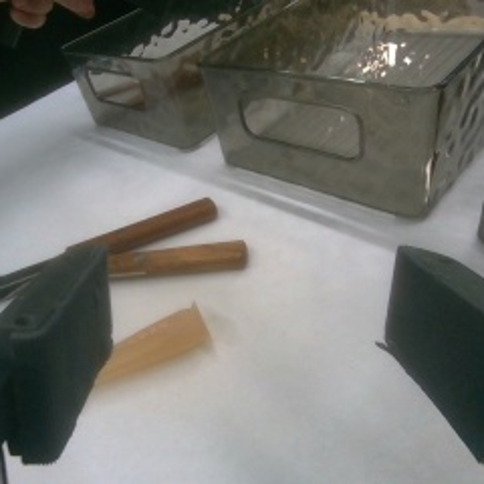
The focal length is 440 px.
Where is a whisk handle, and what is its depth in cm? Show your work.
Pixel: (162, 343)
Opposite edges: (140, 332), (155, 365)
Apparent span = √((155 − 140)² + (365 − 332)²) = 36 px
Actual span ≈ 1.7 cm
Depth = focal length × actual span / apparent span = 440 × 1.7 / 36 = 20.8 cm
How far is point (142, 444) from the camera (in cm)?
18.1
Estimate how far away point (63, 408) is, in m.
0.072
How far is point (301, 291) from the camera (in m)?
0.221
